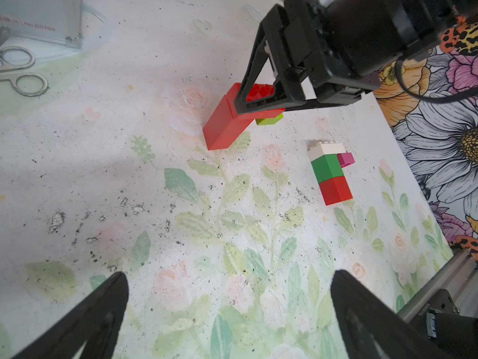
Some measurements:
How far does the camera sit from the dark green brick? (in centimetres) Looking through the camera, the dark green brick is about 36.2 cm away.
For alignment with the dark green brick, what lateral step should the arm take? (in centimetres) Taken left-right from the claw, the dark green brick is located 16.0 cm to the right.
